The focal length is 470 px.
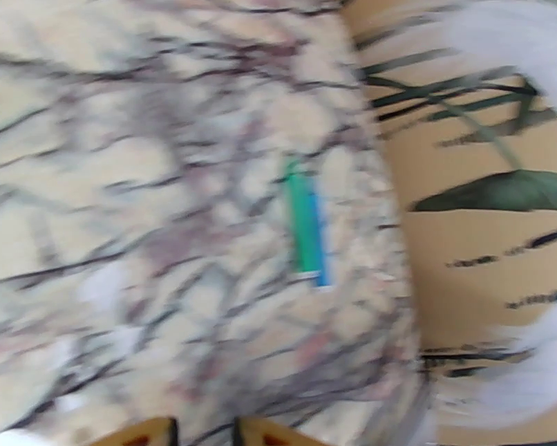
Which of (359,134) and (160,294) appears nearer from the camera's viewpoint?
(160,294)

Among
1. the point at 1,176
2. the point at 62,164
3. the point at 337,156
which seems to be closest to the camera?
the point at 1,176

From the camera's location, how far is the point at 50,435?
0.697ft

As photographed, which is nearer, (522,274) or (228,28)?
(228,28)

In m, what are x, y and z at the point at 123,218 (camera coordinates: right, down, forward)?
(-0.098, -0.003, 0.282)

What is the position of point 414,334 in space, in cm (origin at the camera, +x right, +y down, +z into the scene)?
(22.1, 17.5, 69.5)

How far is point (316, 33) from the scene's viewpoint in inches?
22.78

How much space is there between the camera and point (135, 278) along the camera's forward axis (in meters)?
0.283

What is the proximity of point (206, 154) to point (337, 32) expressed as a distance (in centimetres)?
40.0

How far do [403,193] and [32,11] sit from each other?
61.7 cm

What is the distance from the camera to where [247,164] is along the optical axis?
1.312 ft

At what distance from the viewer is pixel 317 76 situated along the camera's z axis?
1.804 feet

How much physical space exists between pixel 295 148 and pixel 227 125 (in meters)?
0.105

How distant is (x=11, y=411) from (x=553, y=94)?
0.737 meters

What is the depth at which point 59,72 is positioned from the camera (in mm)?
255

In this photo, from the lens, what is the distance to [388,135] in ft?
2.394

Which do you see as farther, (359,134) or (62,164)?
(359,134)

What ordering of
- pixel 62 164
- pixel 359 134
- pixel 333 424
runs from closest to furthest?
pixel 62 164 < pixel 333 424 < pixel 359 134

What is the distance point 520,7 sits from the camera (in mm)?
573

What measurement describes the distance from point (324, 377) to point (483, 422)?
475 mm

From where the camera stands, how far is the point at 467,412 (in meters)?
0.728

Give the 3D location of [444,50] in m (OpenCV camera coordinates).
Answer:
(0.271, -0.263, 0.654)

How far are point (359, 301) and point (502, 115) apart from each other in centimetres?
36.7
